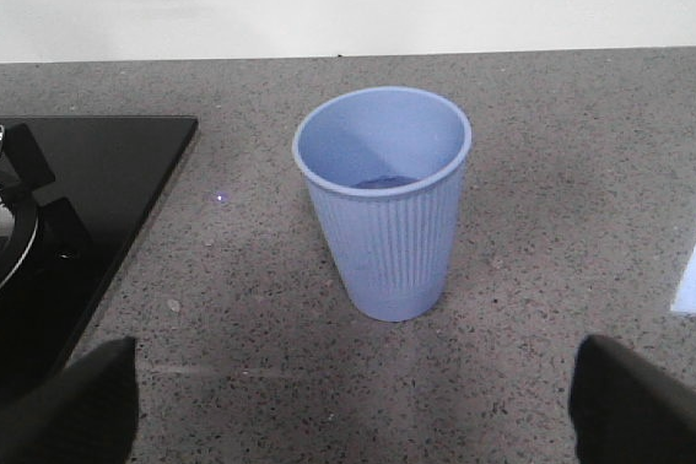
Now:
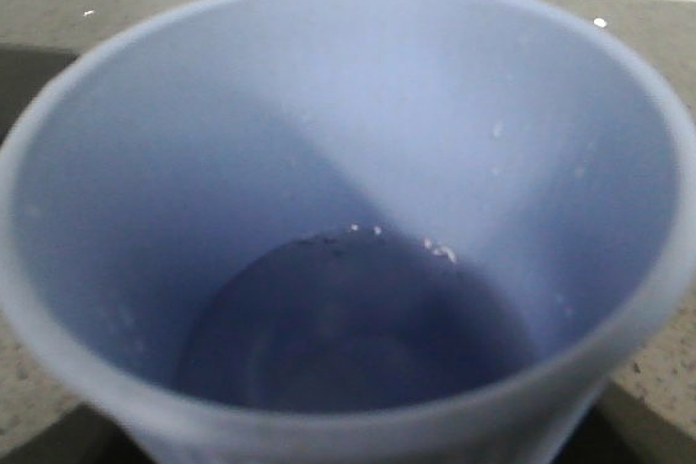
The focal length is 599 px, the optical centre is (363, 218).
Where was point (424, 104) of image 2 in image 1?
[374, 134]
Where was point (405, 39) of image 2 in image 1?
[364, 111]
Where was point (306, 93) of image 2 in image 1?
[330, 134]
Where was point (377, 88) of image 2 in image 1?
[356, 130]
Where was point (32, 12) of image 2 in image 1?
[160, 93]
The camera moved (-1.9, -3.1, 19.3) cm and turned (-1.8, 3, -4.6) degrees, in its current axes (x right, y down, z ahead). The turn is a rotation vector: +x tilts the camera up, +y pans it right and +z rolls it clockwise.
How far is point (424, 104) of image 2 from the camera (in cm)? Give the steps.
Same point in image 1: (374, 134)
Lens distortion: small
With the camera's turn undone = (374, 134) rotated by (1.8, -3, 4.6) degrees = (350, 115)
Parallax in x = 350 − 424 = -74 px
Pixels from centre = 350 − 363 = -13 px
Depth = (focal length × move right − pixels from centre × move ahead) / parallax = (599 × (-1.9) − (-13) × 19.3) / (-74) = (-1138.1 − (-250.9)) / (-74) = -887.2 / (-74) = 12.0 cm
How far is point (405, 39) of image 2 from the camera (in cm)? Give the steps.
Same point in image 1: (364, 111)
Lens distortion: small
With the camera's turn undone = (364, 111) rotated by (1.8, -3, 4.6) degrees = (342, 91)
Parallax in x = 342 − 405 = -63 px
Pixels from centre = 342 − 363 = -21 px
Depth = (focal length × move right − pixels from centre × move ahead) / parallax = (599 × (-1.9) − (-21) × 19.3) / (-63) = (-1138.1 − (-405.3)) / (-63) = -732.8 / (-63) = 11.6 cm
